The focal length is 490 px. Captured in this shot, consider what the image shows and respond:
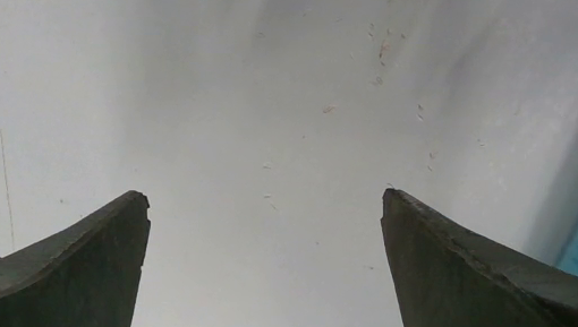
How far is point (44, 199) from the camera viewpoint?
22.7cm

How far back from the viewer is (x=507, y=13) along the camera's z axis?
15.2 centimetres

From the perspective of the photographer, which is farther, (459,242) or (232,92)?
(232,92)

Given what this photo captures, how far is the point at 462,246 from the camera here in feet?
0.33

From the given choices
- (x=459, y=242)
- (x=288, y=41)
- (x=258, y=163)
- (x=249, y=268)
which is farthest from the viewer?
(x=249, y=268)

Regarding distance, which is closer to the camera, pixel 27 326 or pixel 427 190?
pixel 27 326

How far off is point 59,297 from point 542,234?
0.16 meters

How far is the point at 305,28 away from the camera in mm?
168

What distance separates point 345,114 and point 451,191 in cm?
4.7

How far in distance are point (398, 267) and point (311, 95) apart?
2.78 inches

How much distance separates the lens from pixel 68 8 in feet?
0.61

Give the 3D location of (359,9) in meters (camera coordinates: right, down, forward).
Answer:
(0.023, -0.051, 0.161)

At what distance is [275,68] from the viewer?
0.18m

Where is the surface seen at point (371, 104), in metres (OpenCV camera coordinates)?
(0.029, -0.021, 0.173)

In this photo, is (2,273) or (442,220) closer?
(2,273)

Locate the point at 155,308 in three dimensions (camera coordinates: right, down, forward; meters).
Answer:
(-0.065, 0.070, 0.235)

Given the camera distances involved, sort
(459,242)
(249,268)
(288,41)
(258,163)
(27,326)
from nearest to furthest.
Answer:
(27,326)
(459,242)
(288,41)
(258,163)
(249,268)

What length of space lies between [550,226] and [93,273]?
0.15 m

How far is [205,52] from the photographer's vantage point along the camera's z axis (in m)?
0.18

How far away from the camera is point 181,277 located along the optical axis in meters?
0.22

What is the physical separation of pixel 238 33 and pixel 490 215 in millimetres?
111

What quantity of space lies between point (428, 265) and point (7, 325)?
0.08m

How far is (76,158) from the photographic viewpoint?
0.21m
